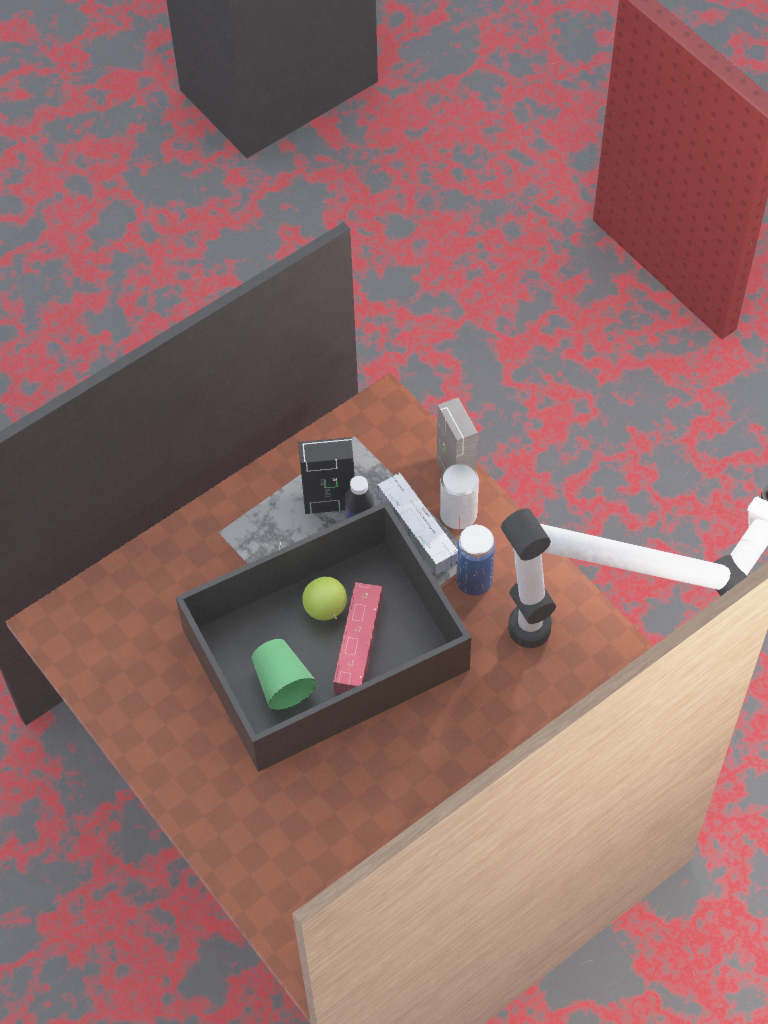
camera depth of the can at [459, 496]	3.3 m
estimated depth of the box at [418, 523]	3.4 m
the spot at [622, 491] or the spot at [552, 822] in front	the spot at [552, 822]
the spot at [407, 689]/the spot at [482, 410] closer to camera	the spot at [407, 689]
